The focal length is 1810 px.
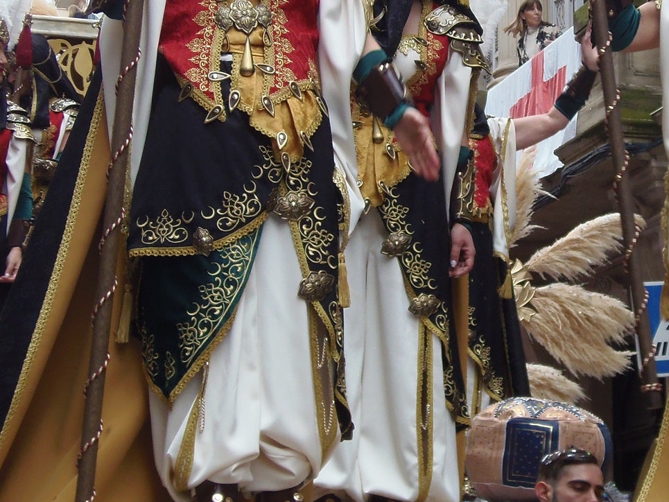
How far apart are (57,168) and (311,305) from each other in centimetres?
85

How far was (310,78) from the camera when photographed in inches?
195

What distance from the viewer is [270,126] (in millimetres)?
4807

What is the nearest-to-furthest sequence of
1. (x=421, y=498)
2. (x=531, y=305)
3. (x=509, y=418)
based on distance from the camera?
(x=421, y=498) → (x=509, y=418) → (x=531, y=305)

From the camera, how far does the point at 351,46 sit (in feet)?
16.6

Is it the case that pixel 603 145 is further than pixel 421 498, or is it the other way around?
pixel 603 145

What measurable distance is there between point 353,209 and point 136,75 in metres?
0.89

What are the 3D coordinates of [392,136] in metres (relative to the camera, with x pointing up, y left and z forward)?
(0.35, -0.18, 5.57)

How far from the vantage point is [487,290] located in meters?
6.73

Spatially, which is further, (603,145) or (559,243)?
(603,145)

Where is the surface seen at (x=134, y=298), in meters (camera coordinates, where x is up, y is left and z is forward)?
(-0.12, 0.52, 4.80)

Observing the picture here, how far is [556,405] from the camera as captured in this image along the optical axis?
22.2 ft

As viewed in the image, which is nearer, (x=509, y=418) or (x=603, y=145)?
(x=509, y=418)

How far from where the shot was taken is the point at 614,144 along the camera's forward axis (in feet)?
18.2

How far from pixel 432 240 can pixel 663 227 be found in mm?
749

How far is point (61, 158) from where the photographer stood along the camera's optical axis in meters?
5.10

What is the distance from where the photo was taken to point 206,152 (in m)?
4.72

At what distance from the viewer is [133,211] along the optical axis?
4725 millimetres

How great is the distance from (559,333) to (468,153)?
4.31m

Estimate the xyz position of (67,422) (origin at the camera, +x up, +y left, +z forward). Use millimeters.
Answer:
(-437, 681, 4757)

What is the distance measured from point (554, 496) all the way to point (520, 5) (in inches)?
517

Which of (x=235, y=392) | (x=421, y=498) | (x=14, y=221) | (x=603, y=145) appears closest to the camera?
(x=235, y=392)

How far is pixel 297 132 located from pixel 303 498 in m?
1.03
